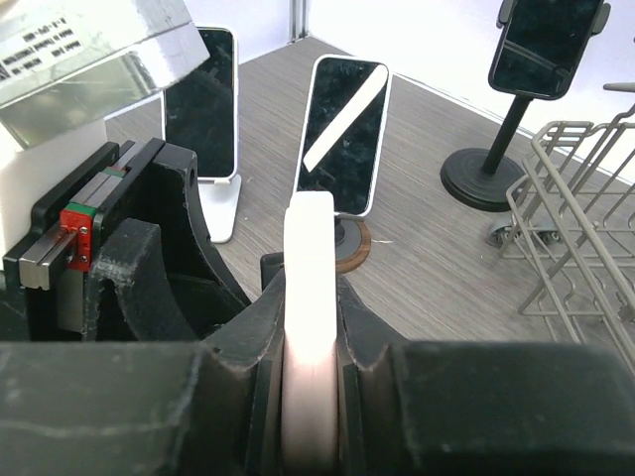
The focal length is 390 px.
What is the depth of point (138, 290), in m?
0.10
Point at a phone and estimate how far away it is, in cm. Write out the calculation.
Position in the image: (337, 159)
Edge pixels: (303, 129), (381, 141)
Size in the image = √((381 - 303)² + (141 - 129)²) = 79 px
Real size ≈ 7.4 cm
Depth = focal length · real size / size in the image = 390 · 7.4 / 79 = 36.5 cm
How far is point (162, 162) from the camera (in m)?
0.14
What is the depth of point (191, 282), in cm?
15.9
